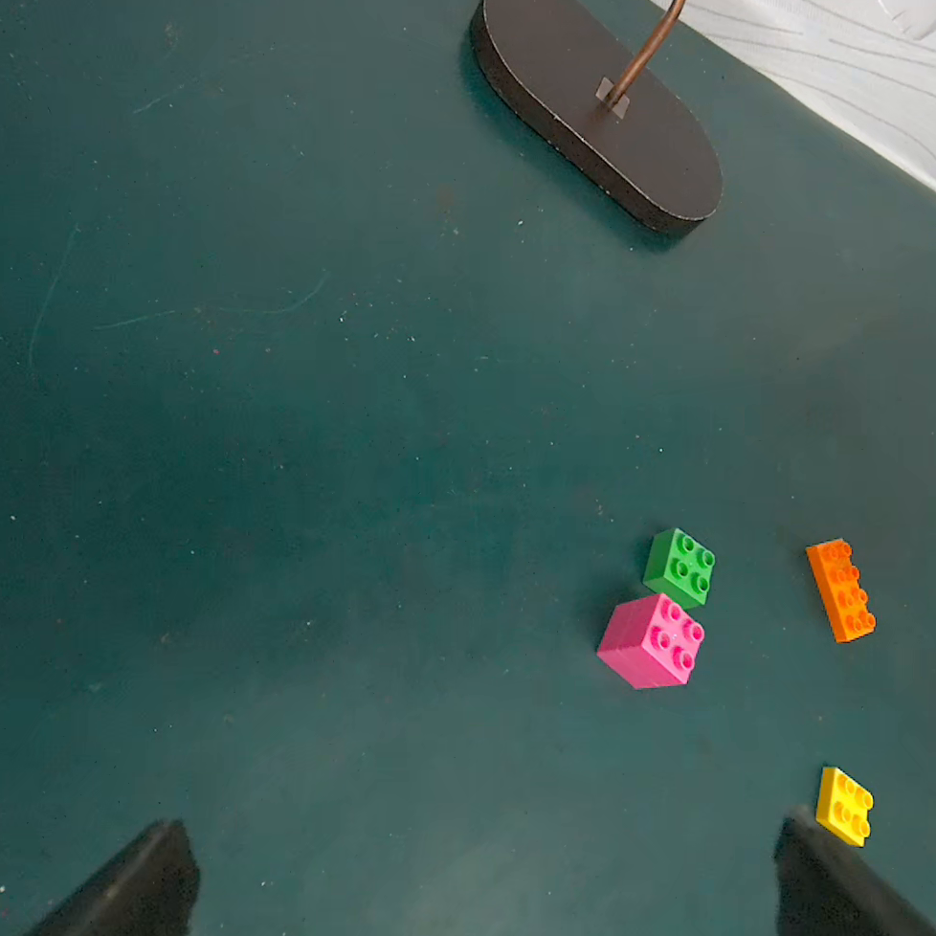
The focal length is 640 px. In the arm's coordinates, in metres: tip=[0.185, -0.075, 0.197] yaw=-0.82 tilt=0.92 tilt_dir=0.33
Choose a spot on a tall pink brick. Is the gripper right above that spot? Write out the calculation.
Tall pink brick: pixel (650, 641)
Where the gripper would land: (267, 791)
Offset right in the picture: about 0.167 m
Offset up in the picture: about 0.060 m
Picture right, in the arm's axes = (cos(yaw), sin(yaw)) = (cos(-0.82), sin(-0.82)) = (0.682, -0.731)
Picture up, in the arm's axes = (-sin(yaw), cos(yaw)) = (0.731, 0.682)
Move = offset right * picture right + offset up * picture up = 0.167 * (0.682, -0.731) + 0.060 * (0.731, 0.682) = (0.158, -0.081) m
Goal = tip + move = (0.185, -0.075) + (0.158, -0.081) = (0.343, -0.156) m
Length of the move = sqrt(0.158^2 + (-0.081)^2) = 0.178 m
Lined up (within 0.02 m)? 0.178 >= 0.02, so no
